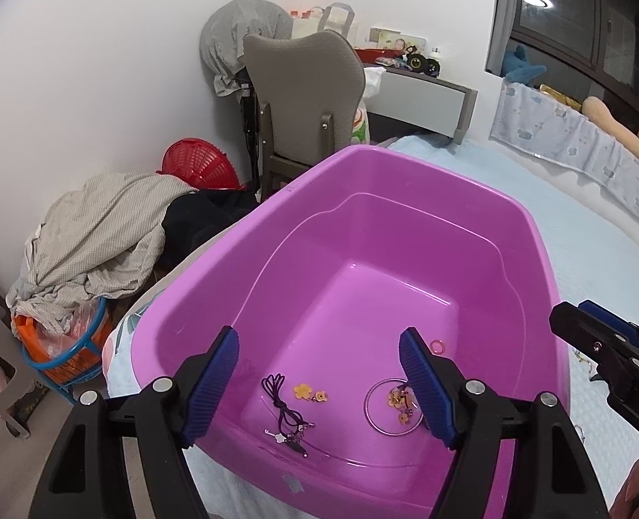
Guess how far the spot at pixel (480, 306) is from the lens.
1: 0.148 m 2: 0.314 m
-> 2: 0.314 m
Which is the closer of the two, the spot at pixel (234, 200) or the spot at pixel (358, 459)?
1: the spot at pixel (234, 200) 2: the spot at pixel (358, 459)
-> 2: the spot at pixel (358, 459)
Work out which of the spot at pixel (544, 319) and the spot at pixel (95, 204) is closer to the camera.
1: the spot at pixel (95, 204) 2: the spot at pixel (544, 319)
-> 2: the spot at pixel (544, 319)
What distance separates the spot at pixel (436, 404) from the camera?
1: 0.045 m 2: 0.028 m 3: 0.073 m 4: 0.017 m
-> 3: 0.073 m
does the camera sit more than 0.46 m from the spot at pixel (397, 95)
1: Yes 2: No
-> 1: Yes
